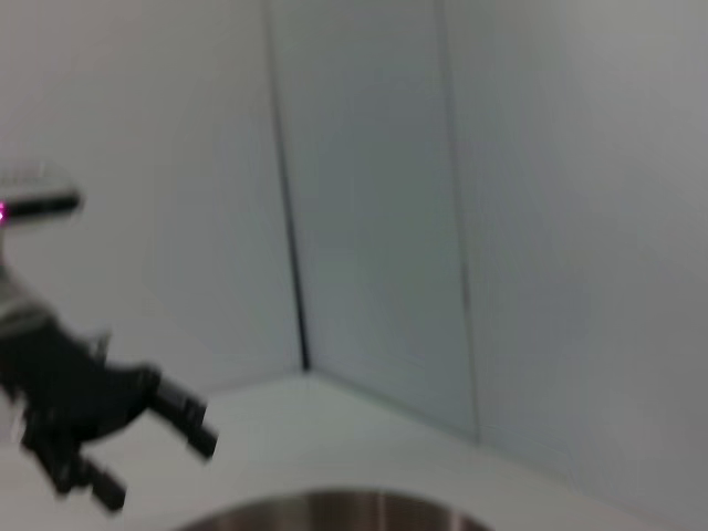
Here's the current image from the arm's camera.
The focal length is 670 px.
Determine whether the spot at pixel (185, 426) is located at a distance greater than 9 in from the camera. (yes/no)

yes

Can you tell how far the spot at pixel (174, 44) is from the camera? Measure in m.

0.935 m or so.

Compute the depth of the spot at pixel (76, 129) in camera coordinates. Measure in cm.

Roughly 87.4 cm from the viewpoint.

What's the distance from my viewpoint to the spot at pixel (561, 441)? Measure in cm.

Its depth is about 62.9 cm.

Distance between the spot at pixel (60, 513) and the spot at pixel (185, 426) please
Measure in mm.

That's roughly 302 mm.

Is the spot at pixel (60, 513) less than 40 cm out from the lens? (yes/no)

no

